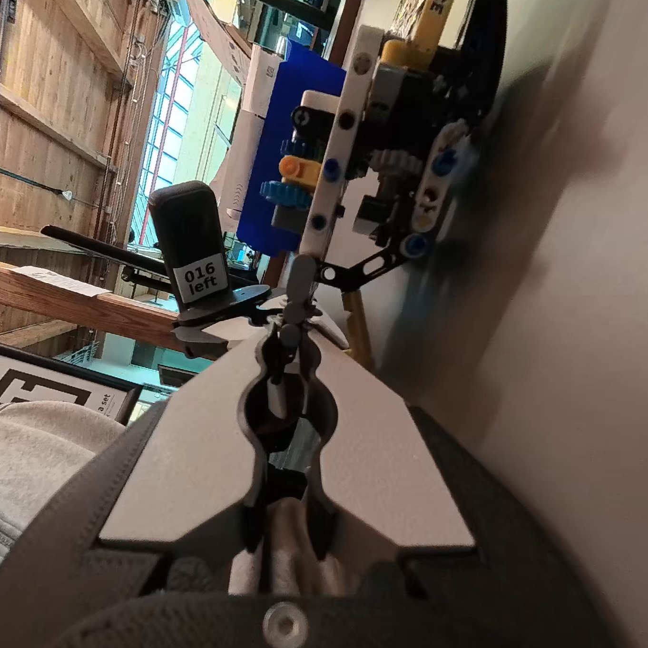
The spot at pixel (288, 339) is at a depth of 0.131 m.
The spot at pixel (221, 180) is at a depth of 0.671 m.
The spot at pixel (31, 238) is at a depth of 4.098 m.
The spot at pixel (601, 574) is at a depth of 0.062 m.
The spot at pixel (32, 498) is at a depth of 0.231 m.
